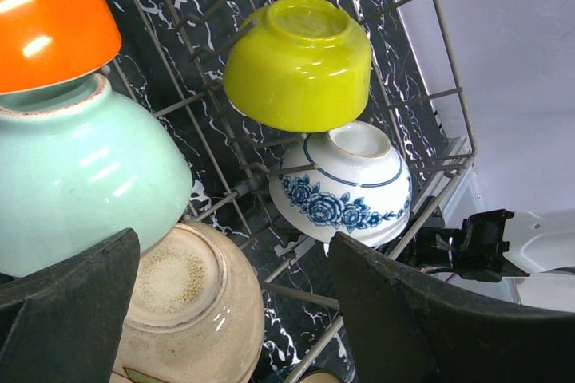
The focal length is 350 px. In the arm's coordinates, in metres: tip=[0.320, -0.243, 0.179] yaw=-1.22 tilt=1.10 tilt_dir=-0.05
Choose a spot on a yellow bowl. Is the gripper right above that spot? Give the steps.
Yellow bowl: pixel (299, 60)
Spot straight below the gripper: (184, 233)
Offset right in the picture ≈ 0.067 m
Offset up in the picture ≈ 0.107 m
Picture right, in the arm's axes = (cos(yaw), sin(yaw)) = (cos(-1.22), sin(-1.22)) = (0.344, -0.939)
Picture up, in the arm's axes = (-sin(yaw), cos(yaw)) = (0.939, 0.344)
Move = offset right × picture right + offset up × picture up = 0.067 × (0.344, -0.939) + 0.107 × (0.939, 0.344) = (0.124, -0.026) m
New position = tip + move = (0.320, -0.243) + (0.124, -0.026) = (0.444, -0.269) m
Distance to move = √(0.124² + (-0.026)²) = 0.127 m
Lined up (within 0.02 m)? 0.127 ≥ 0.02, so no
